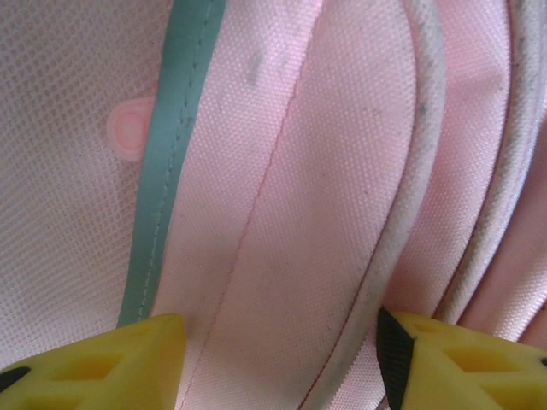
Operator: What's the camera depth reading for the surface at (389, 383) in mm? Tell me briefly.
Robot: It's about 85 mm away.
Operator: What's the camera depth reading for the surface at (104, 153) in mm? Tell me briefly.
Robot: It's about 85 mm away.
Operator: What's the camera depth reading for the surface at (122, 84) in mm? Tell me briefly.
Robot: It's about 79 mm away.
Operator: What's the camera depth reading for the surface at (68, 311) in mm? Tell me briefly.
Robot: It's about 101 mm away.
